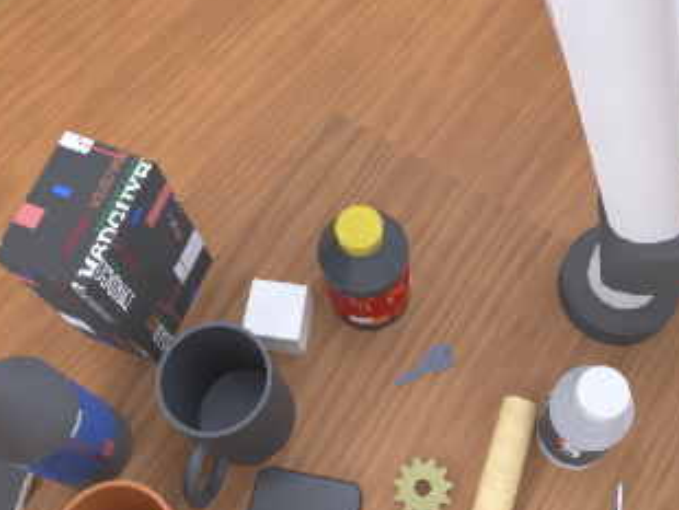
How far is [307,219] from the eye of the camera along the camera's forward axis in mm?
739

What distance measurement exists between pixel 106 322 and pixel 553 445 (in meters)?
0.303

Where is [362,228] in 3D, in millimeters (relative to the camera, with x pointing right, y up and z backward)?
(15, 17, -594)

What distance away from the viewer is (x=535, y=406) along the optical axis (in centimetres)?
65.1

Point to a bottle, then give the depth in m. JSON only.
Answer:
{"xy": [25, 412], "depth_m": 0.532}

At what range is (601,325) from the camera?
25.75 inches

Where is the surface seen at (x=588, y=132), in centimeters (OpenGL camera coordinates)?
(12.2, 6.0, -45.2)

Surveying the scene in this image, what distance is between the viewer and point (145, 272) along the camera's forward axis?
2.035ft

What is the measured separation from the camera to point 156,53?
2.657 feet

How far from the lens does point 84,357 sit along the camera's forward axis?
71.7cm

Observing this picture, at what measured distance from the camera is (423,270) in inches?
28.17

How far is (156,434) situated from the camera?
68.9cm
